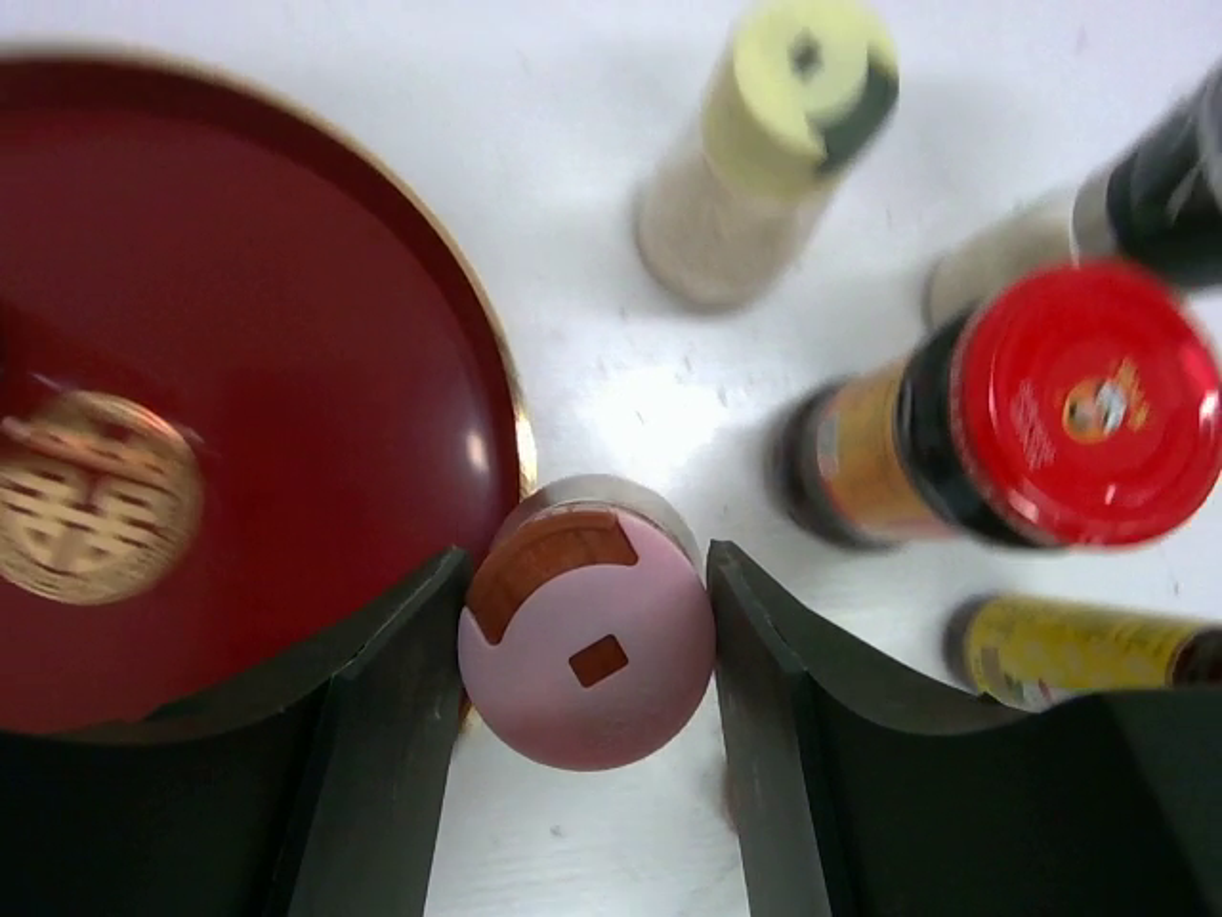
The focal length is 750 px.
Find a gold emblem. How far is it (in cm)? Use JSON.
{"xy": [100, 478], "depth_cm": 25.5}
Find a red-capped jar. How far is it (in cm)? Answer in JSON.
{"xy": [1051, 421], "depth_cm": 16.2}
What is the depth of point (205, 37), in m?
0.28
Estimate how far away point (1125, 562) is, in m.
0.31
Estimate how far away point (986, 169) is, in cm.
32.3
